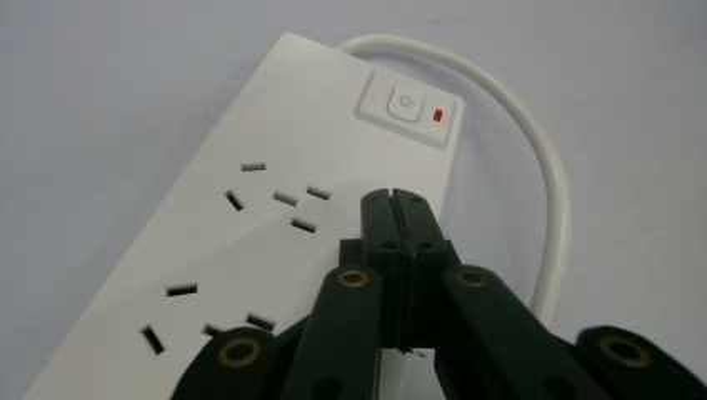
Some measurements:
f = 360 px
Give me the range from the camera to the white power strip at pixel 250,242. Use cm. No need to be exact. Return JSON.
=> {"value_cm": 11}
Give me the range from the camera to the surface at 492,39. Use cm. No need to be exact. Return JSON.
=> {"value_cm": 22}
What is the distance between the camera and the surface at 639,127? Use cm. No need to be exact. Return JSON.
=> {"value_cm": 21}
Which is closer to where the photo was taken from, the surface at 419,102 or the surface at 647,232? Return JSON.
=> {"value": "surface at 419,102"}
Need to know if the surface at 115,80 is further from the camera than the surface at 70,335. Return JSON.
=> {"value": true}
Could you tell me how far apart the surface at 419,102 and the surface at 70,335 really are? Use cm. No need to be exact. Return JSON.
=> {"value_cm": 13}
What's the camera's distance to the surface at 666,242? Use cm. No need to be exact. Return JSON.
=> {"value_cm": 17}
